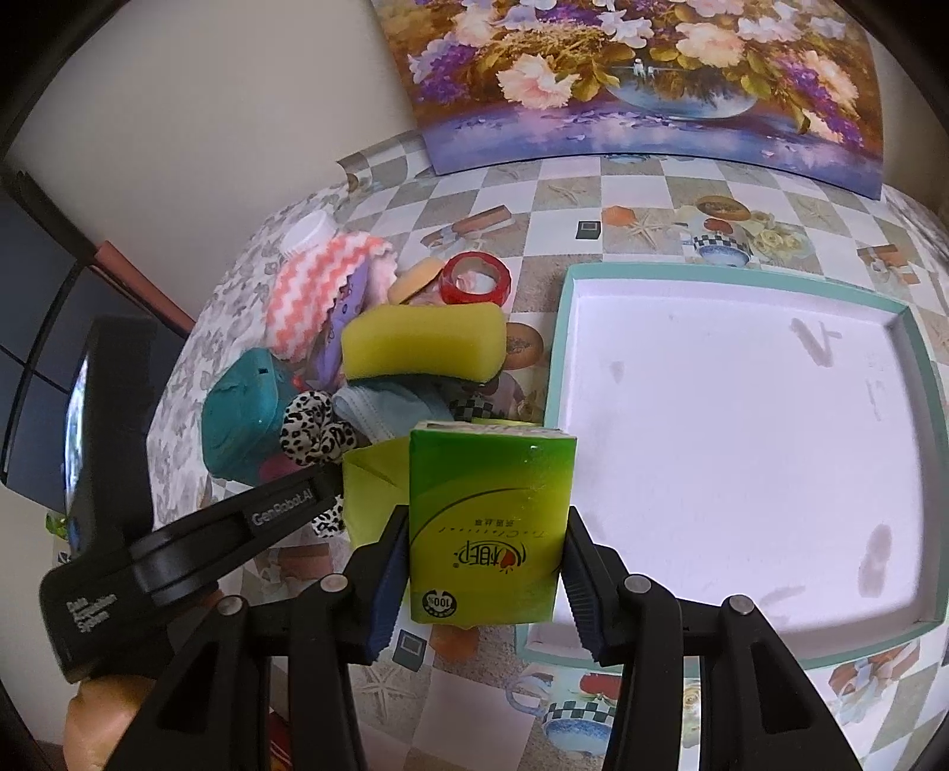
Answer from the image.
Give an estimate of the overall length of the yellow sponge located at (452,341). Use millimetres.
96 millimetres

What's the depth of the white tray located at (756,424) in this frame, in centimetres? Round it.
17 centimetres

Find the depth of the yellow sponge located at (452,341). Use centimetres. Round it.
20 centimetres

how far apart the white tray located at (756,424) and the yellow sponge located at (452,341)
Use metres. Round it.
0.19 metres

